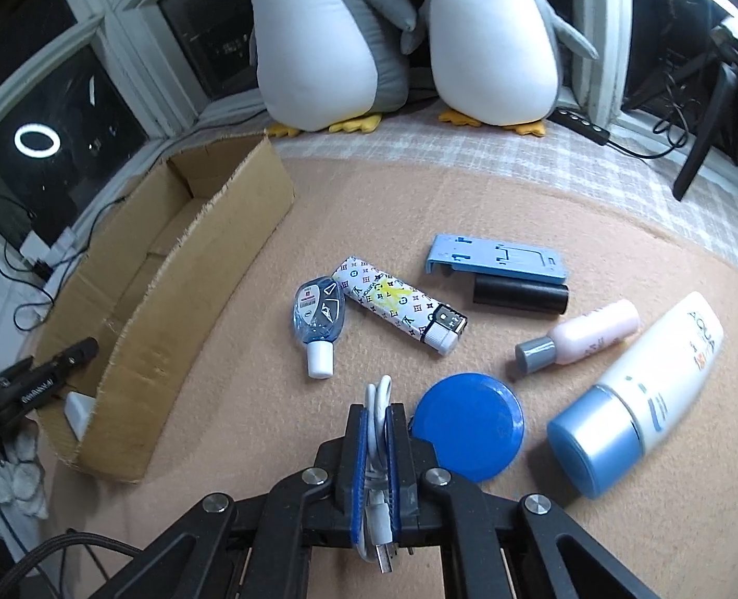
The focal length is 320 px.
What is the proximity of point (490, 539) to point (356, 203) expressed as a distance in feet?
0.740

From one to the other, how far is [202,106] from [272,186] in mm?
513

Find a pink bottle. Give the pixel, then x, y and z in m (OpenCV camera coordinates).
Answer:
(583, 339), at (0.101, 0.016, 0.126)

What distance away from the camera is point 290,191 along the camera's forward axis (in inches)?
9.50

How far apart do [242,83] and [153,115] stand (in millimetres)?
207

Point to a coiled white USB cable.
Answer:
(378, 437)

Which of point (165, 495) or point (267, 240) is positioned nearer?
point (165, 495)

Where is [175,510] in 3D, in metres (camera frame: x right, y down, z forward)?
(-0.121, 0.125, 0.139)

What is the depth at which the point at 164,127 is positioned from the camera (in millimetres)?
502

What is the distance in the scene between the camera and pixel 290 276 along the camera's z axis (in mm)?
210

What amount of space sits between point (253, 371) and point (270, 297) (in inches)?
2.00

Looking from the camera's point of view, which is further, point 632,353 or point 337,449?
point 632,353

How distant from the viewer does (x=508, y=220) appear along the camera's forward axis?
196 mm

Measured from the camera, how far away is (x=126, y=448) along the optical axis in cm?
13.8

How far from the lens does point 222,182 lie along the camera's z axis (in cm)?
27.3

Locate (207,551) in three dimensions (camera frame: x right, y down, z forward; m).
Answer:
(-0.034, 0.051, 0.045)

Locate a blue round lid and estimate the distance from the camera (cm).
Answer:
(471, 427), 12.2 cm

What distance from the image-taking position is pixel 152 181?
262mm

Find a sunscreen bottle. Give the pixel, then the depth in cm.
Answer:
(640, 396), 9.4 cm

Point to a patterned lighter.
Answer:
(401, 302)

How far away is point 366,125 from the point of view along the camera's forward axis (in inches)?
11.66

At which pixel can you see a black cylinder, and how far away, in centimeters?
[521, 297], 15.2 centimeters

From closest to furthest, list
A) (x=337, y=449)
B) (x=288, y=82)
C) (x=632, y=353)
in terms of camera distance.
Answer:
(x=337, y=449) → (x=632, y=353) → (x=288, y=82)
